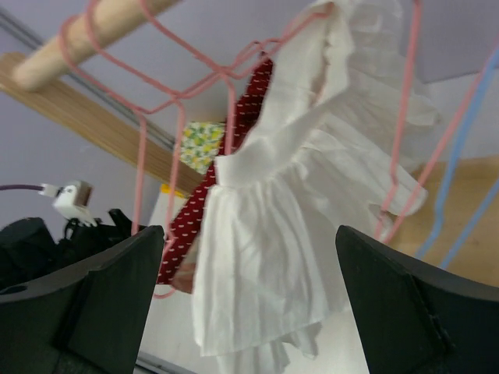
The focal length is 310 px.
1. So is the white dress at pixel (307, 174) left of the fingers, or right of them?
For the white dress at pixel (307, 174), it's right.
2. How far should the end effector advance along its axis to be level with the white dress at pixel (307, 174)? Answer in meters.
Approx. 0.136 m.
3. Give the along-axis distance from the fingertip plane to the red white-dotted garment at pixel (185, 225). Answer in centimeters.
Roughly 13.5 cm.
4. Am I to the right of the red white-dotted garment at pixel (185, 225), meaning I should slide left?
yes
